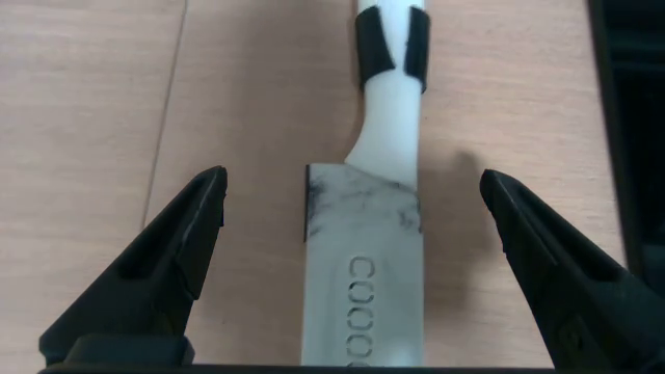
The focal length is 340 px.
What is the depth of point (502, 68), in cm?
18.2
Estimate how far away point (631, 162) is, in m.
0.164
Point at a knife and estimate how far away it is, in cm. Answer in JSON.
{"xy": [364, 233], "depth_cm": 13.1}
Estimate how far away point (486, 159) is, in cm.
16.6
